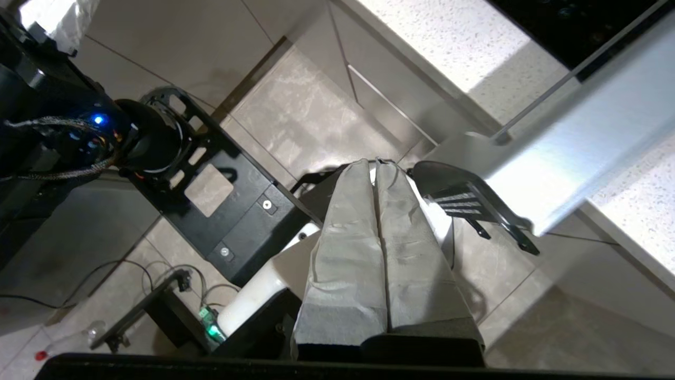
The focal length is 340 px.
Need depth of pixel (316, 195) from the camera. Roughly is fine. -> 103 centimetres
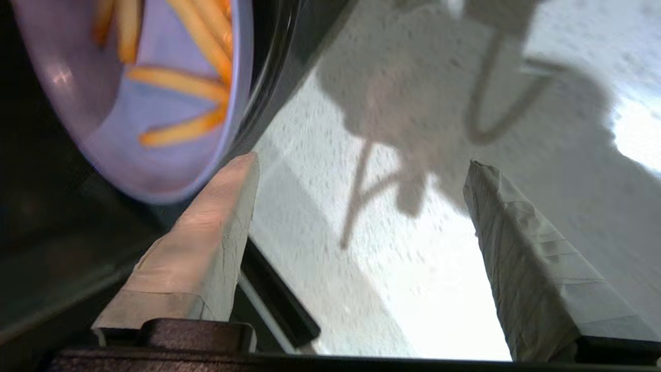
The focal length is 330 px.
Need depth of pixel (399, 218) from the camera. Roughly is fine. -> 22 centimetres
